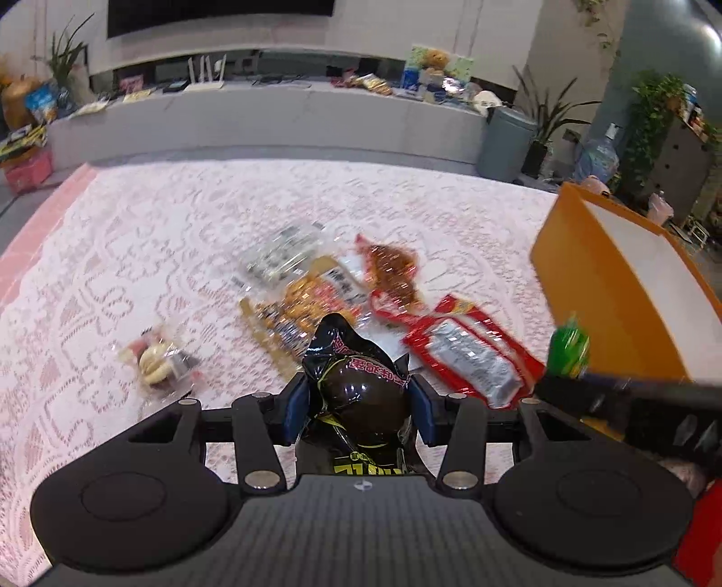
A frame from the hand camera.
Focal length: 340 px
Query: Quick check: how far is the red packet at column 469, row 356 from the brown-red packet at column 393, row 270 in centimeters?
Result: 11.3 cm
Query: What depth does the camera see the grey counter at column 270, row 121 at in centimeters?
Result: 138.5 cm
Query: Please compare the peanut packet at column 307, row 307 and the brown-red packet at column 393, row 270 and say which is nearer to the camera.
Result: the peanut packet
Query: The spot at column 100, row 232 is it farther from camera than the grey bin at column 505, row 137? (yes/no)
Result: no
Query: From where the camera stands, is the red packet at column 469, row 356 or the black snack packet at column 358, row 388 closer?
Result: the black snack packet
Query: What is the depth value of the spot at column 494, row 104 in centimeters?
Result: 144.6 cm
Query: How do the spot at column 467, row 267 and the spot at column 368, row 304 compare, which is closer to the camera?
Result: the spot at column 368, row 304
